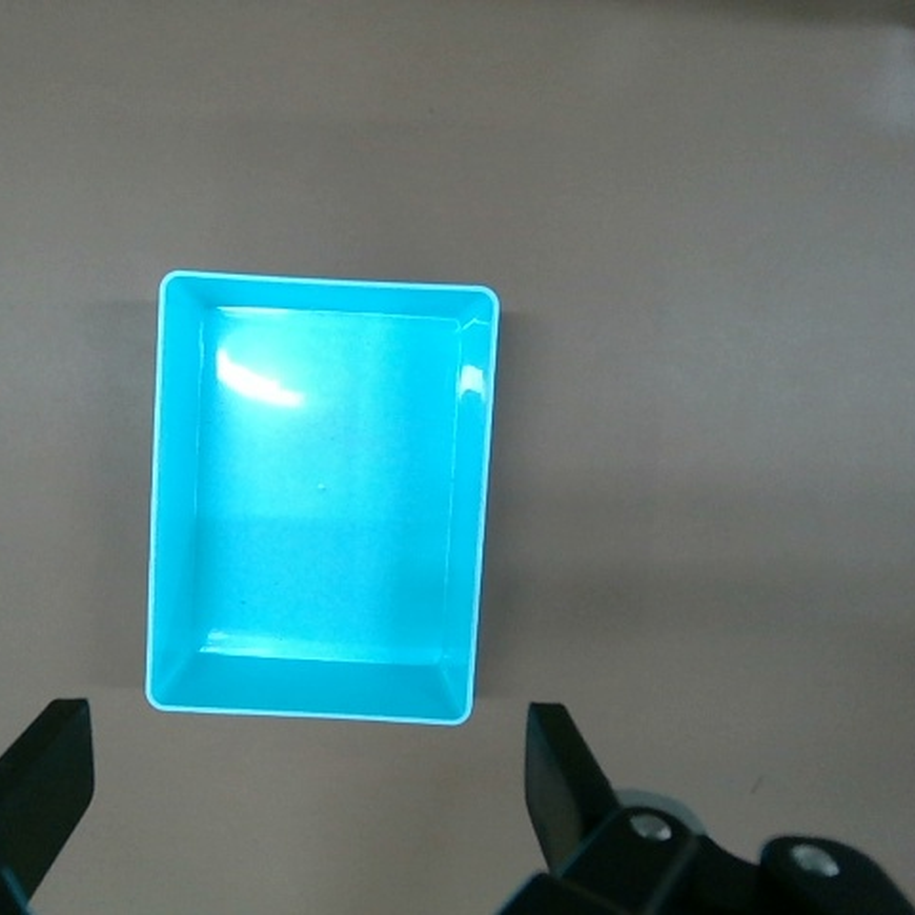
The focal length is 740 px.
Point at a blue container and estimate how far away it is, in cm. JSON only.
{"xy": [325, 405], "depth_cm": 63.0}
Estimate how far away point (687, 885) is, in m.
0.096
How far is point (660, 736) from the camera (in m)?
0.652
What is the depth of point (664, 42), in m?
0.612
